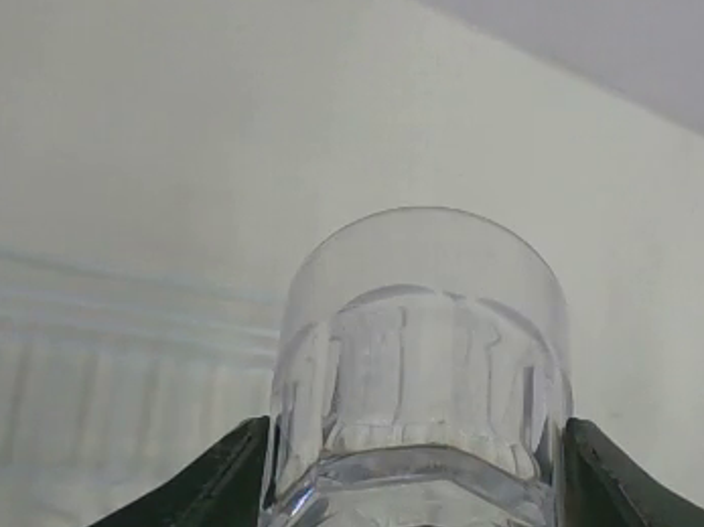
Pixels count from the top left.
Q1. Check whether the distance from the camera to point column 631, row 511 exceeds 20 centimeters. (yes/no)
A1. no

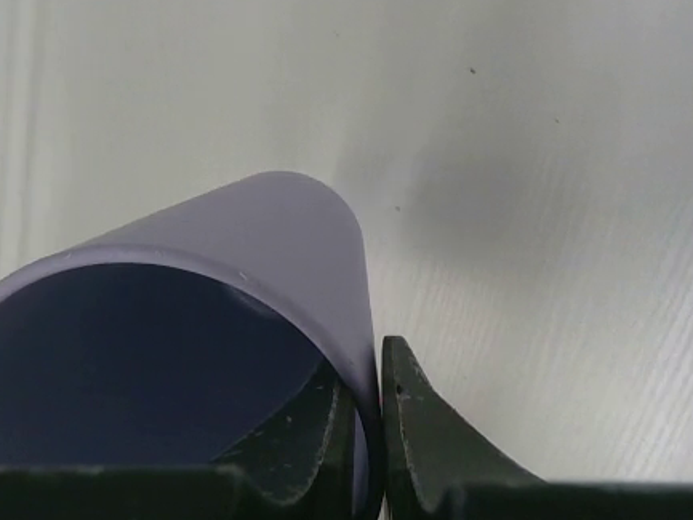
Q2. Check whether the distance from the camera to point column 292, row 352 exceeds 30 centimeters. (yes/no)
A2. no

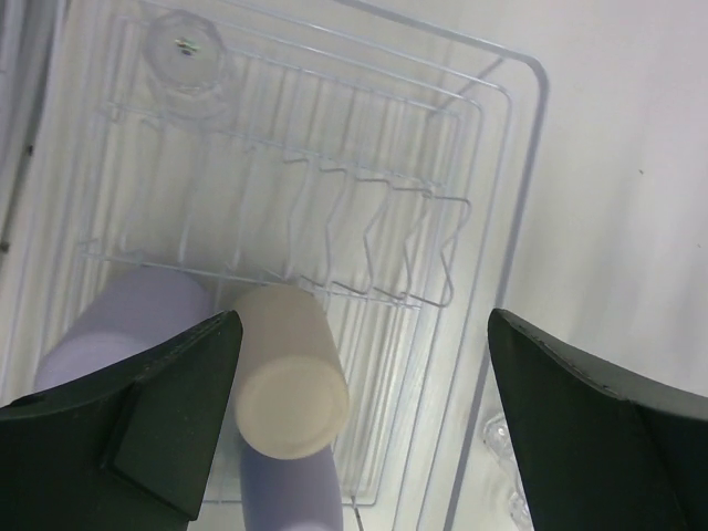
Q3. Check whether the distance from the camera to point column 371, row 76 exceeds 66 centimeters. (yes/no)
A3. no

